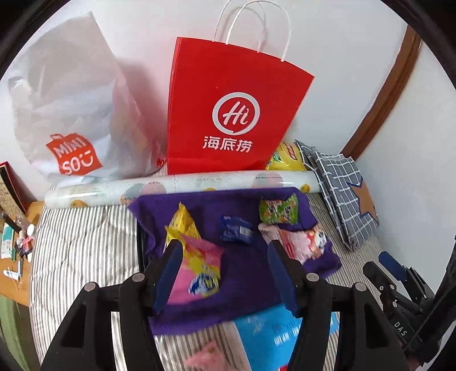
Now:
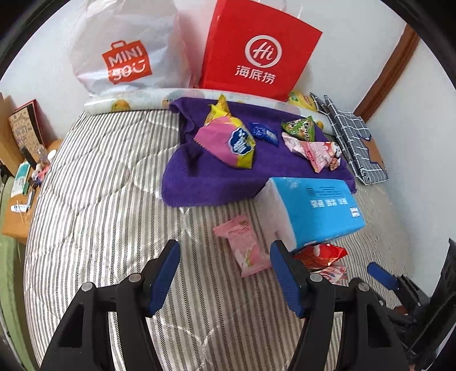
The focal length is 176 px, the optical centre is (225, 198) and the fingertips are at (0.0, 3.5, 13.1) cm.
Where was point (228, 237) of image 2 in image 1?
[201, 367]
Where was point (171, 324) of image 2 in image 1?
out of view
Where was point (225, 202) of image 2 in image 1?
[195, 330]
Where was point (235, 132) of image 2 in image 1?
[194, 281]
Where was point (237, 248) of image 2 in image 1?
out of view
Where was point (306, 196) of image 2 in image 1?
[270, 336]
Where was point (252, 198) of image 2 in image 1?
[221, 323]
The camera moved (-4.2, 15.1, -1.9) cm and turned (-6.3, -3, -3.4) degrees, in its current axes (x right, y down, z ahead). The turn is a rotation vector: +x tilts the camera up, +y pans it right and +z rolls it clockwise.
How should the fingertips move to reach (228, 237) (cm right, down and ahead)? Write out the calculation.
Match in image 1: (201, 367)
Lens distortion: too large to triangulate
Depth ≈ 18.2 cm
Right of the camera = (x - centre x) * depth / focal length = (228 - 225) * 18.2 / 176 = 0.3 cm
Down from the camera = (y - centre y) * depth / focal length = (237 - 198) * 18.2 / 176 = 4.0 cm
Offset = (right, down, depth) - fingertips = (0.3, 4.0, 18.2) - (0.0, 3.5, 13.1) = (0.3, 0.5, 5.1) cm
Would the fingertips close on that exact spot? no
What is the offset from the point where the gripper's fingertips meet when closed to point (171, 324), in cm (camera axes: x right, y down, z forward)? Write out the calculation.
Match in image 1: out of view, so can't triangulate
Depth ≈ 13.6 cm
Right of the camera ≈ -5.3 cm
Down from the camera ≈ 12.6 cm
Offset = (right, down, depth) - fingertips = (-5.3, 12.6, 13.6) - (0.0, 3.5, 13.1) = (-5.3, 9.1, 0.5) cm
Would the fingertips close on that exact spot? no
